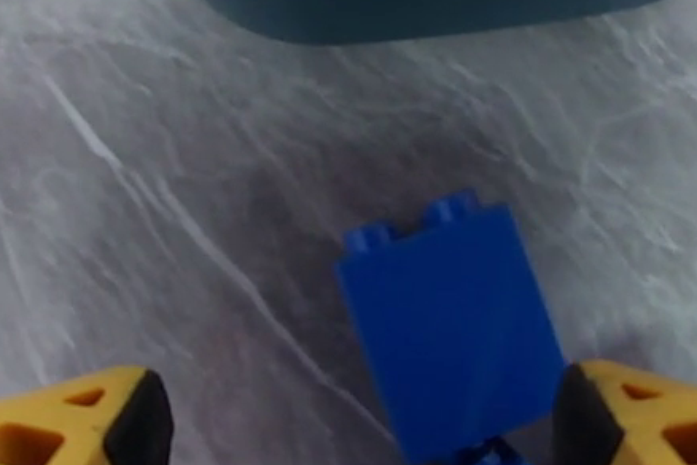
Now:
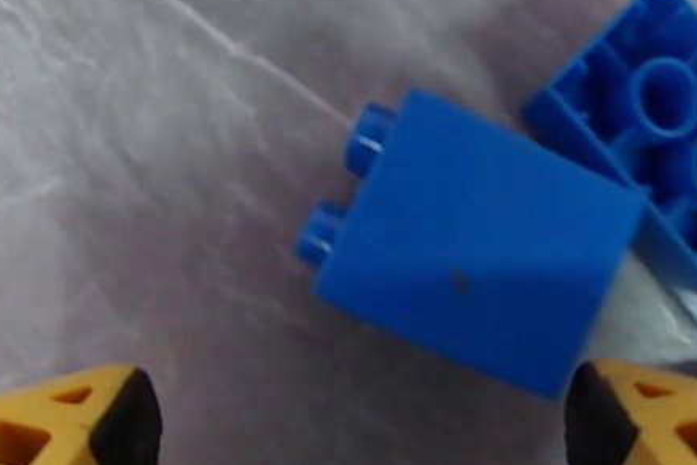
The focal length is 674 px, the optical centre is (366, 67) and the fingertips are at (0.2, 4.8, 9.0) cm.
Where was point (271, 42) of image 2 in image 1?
[355, 379]
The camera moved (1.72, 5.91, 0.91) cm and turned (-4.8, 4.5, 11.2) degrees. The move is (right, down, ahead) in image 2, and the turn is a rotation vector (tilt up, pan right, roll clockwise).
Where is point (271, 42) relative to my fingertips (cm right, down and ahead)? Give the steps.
Same point in image 1: (355, 379)
Lens distortion: too large to triangulate
Depth by eye ≈ 12.6 cm
Right of the camera = (x − centre x) × depth ÷ focal length = (271 − 366) × 12.6 ÷ 674 = -1.8 cm
Down from the camera = (y − centre y) × depth ÷ focal length = (42 − 67) × 12.6 ÷ 674 = -0.5 cm
From the fingertips = (right, down, depth) − fingertips = (-1.8, -0.5, 12.6) − (0.2, 4.8, 9.0) = (-2.0, -5.3, 3.6) cm
Between the fingers? no
